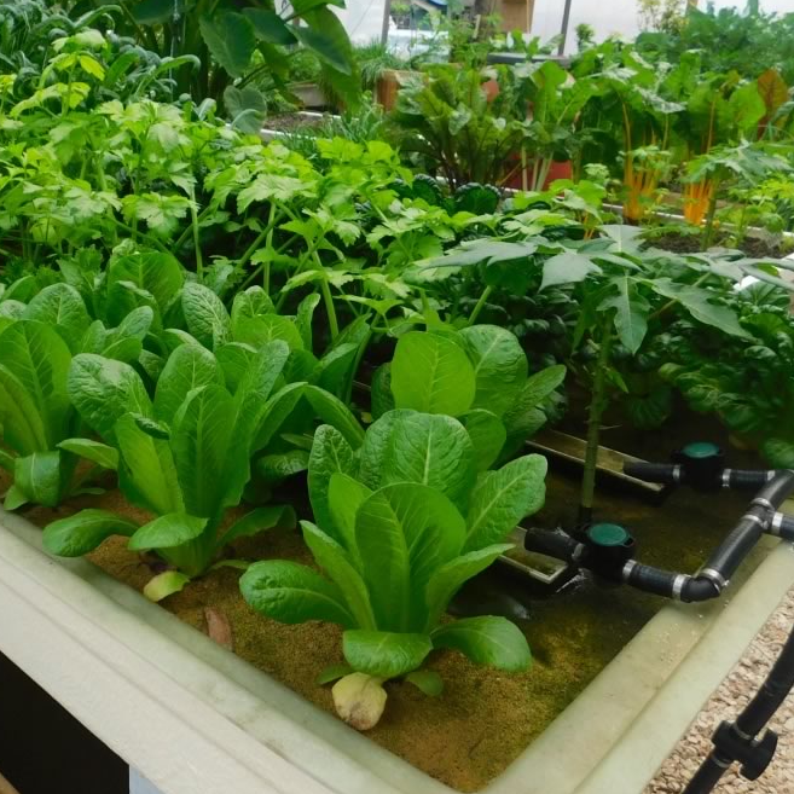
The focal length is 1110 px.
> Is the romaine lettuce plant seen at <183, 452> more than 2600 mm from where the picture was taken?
No.
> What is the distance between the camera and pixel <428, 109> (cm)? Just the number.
289.1
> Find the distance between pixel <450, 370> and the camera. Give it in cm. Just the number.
116.0
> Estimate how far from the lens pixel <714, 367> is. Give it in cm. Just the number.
138.2
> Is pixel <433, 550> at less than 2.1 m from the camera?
Yes.
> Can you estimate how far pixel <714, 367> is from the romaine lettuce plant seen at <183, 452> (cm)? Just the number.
70.4
